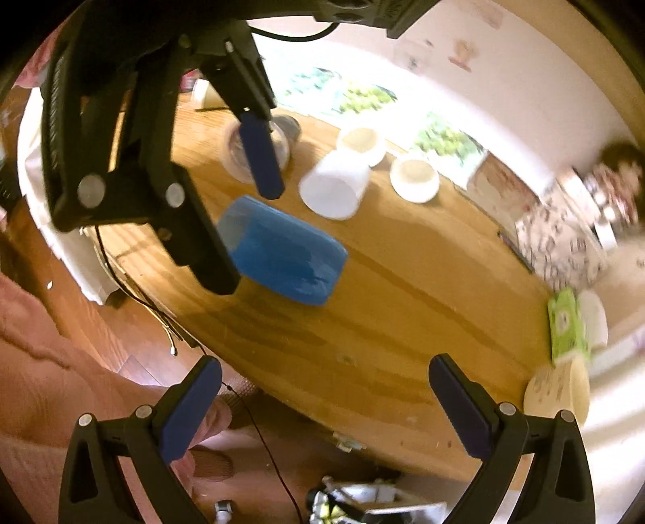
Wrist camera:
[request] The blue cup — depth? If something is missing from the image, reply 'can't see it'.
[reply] 6.9 inches
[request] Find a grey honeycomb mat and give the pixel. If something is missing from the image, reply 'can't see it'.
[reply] can't see it
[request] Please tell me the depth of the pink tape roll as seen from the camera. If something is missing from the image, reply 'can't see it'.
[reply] can't see it
